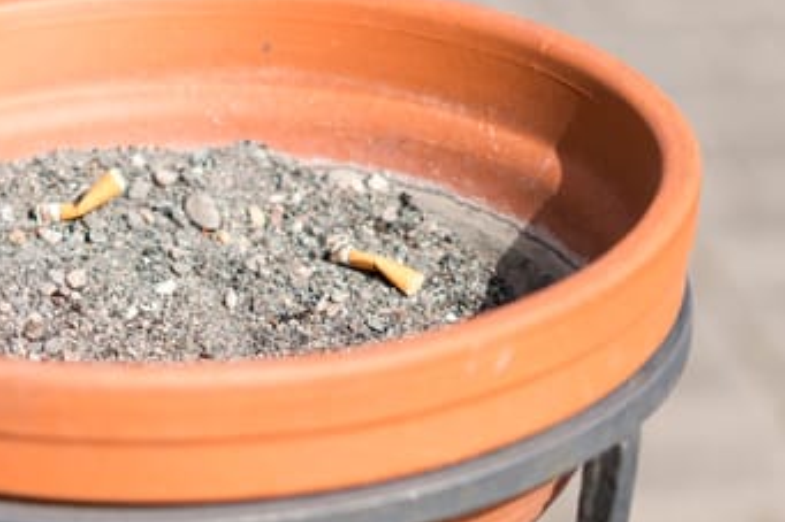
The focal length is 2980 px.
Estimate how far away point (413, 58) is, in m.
0.956
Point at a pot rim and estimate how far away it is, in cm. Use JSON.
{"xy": [194, 373], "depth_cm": 75.9}
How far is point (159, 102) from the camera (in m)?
0.979
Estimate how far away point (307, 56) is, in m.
0.973
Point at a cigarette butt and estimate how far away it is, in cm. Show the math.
Pixel: (376, 265)
Opposite edges: (328, 244), (422, 283)
Apparent span = sqrt((422 - 328)**2 + (283 - 244)**2) = 102 px
True span ~ 3.1 cm
Depth = focal length * true span / apparent span = 2980 * 3.1 / 102 = 90.6 cm
